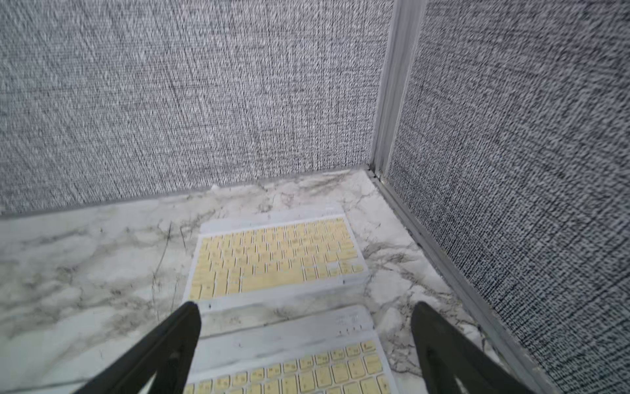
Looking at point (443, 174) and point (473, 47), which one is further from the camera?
point (443, 174)

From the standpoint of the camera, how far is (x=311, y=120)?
0.455 meters

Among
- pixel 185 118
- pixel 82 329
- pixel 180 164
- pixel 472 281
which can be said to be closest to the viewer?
pixel 82 329

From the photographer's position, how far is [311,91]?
430mm

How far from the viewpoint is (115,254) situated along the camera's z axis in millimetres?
338

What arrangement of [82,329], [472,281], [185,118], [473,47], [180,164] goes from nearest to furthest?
[82,329] < [473,47] < [472,281] < [185,118] < [180,164]

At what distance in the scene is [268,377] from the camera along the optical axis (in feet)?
0.718

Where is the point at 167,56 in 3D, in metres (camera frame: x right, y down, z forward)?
(-0.220, -0.199, 0.349)

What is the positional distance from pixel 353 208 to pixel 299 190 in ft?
0.377

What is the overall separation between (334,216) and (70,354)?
0.364 m

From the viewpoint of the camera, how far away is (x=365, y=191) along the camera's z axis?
0.441m

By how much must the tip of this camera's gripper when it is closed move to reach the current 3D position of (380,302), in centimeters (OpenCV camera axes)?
(9.1, 7.9, 18.0)

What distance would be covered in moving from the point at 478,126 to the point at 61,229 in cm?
68.6

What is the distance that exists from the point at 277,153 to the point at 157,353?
0.419 meters

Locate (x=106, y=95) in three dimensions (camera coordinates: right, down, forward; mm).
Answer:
(-324, -145, 355)

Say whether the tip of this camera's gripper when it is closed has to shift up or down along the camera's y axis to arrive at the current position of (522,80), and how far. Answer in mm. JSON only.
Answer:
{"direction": "up", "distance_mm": 167}

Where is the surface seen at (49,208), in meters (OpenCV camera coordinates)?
(-0.501, 0.031, 0.427)

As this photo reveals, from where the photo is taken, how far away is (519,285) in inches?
10.78

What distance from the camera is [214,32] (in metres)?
0.353

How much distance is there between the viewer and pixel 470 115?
0.311 metres

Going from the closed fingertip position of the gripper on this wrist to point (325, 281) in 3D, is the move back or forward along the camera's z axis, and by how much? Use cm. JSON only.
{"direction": "forward", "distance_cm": 20.3}

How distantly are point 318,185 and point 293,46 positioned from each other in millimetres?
242

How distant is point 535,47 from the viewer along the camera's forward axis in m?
0.234

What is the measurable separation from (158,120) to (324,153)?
0.321 meters

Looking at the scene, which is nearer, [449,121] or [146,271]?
[146,271]

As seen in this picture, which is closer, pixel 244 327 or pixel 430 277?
pixel 244 327

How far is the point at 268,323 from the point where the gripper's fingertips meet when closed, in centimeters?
19.6
